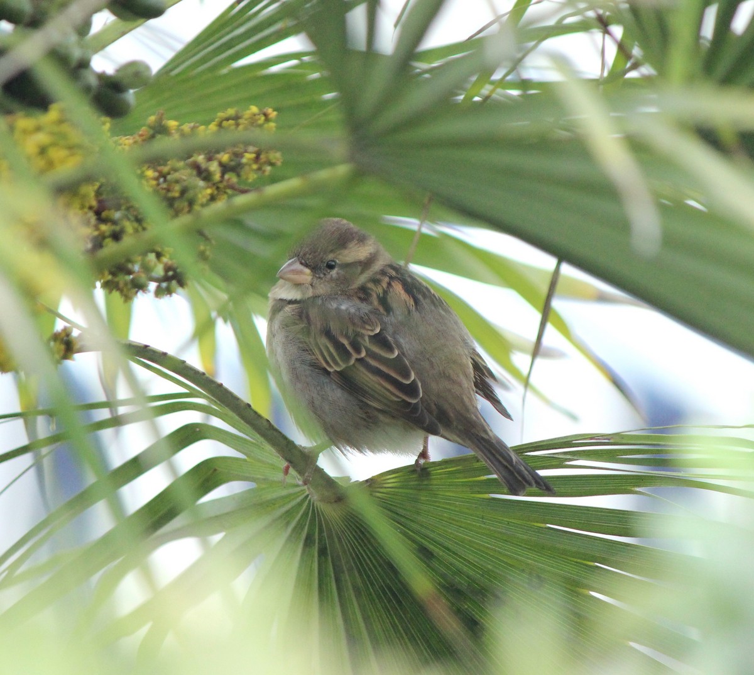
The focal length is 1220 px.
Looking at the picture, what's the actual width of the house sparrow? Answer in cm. 6.9
